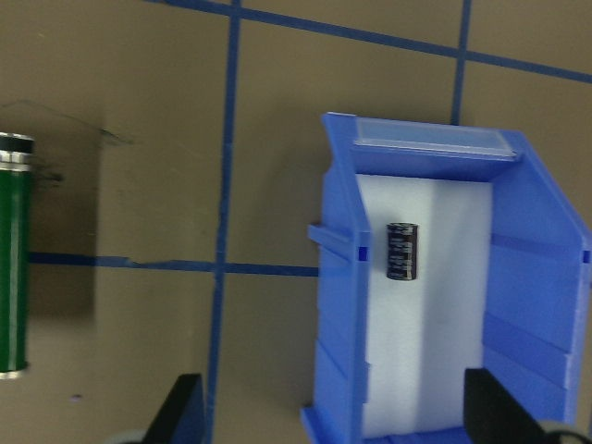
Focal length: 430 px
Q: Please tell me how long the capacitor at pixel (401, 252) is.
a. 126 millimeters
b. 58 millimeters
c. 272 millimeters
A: b
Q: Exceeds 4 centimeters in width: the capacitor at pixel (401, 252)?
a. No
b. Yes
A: a
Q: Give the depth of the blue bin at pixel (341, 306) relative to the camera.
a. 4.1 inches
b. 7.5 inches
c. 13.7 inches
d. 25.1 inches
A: c
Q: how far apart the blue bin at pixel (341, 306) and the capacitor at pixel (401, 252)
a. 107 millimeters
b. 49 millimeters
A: a
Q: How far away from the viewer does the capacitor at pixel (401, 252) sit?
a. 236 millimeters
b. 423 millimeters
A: b
